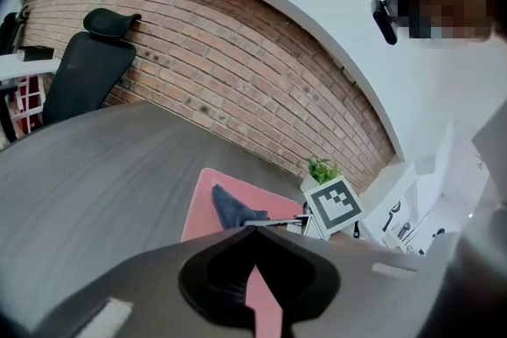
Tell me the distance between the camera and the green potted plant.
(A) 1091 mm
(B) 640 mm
(B)
